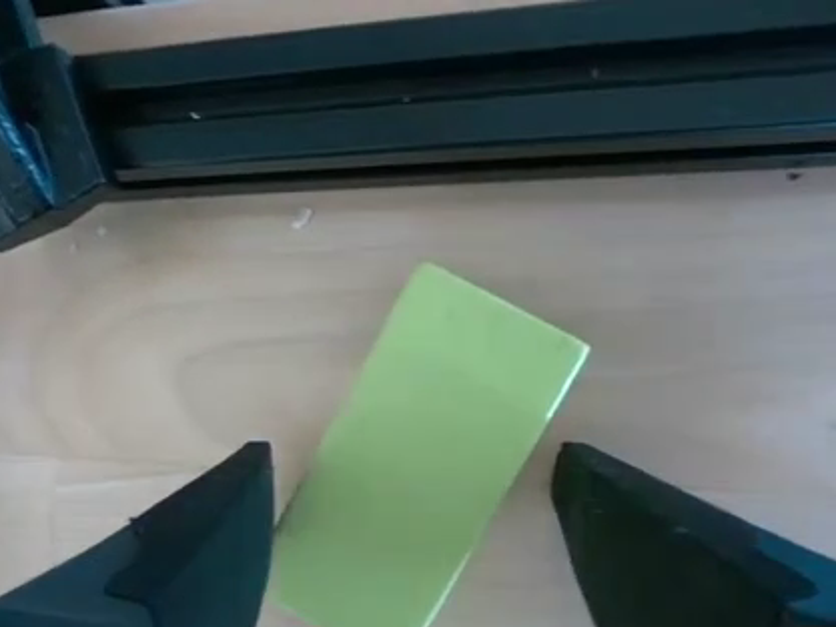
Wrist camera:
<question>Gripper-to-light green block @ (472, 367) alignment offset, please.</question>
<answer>0.7 centimeters to the right, 2.3 centimeters up.</answer>
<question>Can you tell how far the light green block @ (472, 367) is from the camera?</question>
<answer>9.3 centimeters.</answer>
